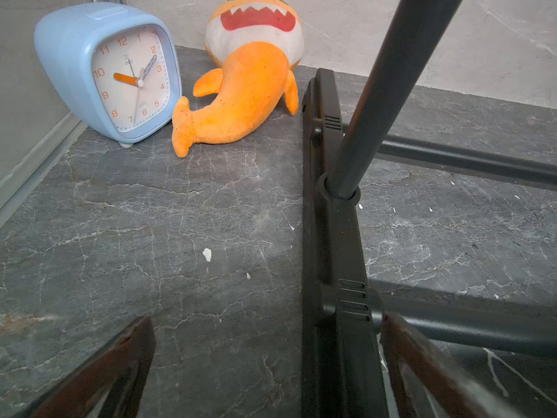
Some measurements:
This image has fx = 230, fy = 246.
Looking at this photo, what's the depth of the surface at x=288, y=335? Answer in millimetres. 150
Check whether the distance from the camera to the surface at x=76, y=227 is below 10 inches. Yes
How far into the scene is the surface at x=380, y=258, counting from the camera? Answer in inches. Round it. 8
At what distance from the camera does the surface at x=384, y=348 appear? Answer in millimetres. 98
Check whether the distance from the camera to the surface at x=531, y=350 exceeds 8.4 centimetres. Yes
